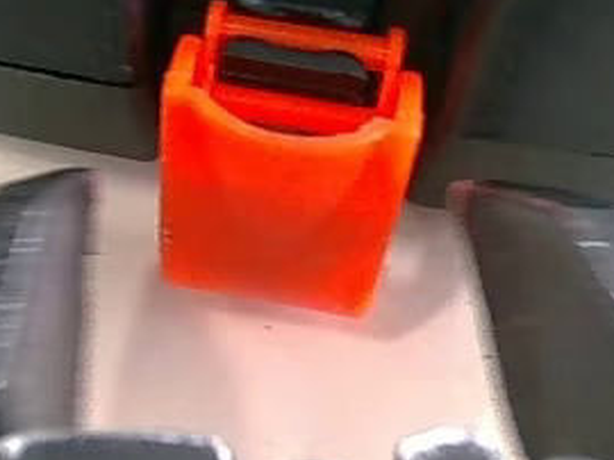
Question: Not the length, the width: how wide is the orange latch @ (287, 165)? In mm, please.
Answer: 28 millimetres

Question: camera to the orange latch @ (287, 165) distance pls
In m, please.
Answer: 0.100 metres

